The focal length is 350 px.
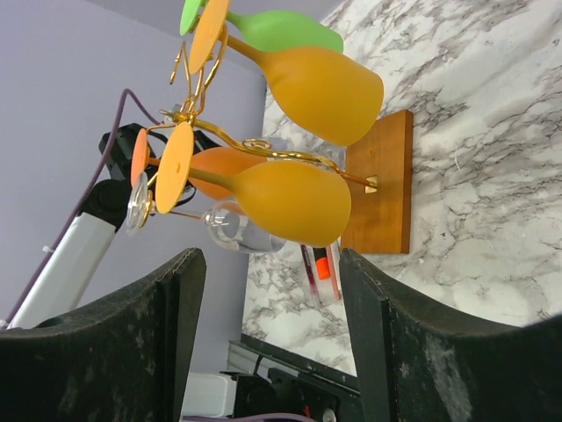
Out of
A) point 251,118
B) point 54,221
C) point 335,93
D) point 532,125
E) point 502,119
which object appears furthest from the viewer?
point 251,118

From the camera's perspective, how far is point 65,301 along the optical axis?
1.411 feet

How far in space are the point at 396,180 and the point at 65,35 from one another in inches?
29.46

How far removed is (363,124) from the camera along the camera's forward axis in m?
0.329

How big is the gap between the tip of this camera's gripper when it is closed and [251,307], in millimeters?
693

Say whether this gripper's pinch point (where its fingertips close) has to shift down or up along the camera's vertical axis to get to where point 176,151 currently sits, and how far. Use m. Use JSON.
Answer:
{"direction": "up", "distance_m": 0.070}

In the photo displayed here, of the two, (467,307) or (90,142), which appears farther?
(90,142)

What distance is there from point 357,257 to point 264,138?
79.4 cm

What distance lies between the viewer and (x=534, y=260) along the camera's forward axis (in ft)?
1.158

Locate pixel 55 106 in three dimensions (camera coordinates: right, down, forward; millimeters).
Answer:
(-470, -220, 701)

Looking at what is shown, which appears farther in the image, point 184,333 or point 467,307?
point 467,307

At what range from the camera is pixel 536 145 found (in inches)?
14.58

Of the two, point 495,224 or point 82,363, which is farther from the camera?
point 495,224

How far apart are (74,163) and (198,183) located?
417 mm

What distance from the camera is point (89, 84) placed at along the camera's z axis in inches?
29.22

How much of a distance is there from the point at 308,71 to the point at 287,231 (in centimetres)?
14.3

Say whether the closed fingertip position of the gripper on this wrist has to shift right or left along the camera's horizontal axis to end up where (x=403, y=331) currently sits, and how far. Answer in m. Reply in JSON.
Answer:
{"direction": "right", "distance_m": 0.030}

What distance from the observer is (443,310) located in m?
0.080

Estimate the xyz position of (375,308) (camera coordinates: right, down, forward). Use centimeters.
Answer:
(2.4, 2.5, 9.0)

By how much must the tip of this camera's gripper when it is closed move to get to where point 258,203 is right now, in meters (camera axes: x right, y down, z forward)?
(-0.016, -0.028, 0.155)

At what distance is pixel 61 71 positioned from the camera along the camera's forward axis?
0.714 meters

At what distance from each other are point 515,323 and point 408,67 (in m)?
0.394

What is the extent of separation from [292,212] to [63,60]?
705 mm

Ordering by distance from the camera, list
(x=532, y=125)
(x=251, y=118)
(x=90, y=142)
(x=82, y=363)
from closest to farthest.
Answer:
(x=82, y=363), (x=532, y=125), (x=90, y=142), (x=251, y=118)

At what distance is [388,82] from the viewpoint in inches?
22.44

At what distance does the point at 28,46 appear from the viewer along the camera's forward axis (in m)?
0.687

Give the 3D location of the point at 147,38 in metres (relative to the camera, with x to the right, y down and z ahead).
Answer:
(-0.332, -0.425, 0.827)
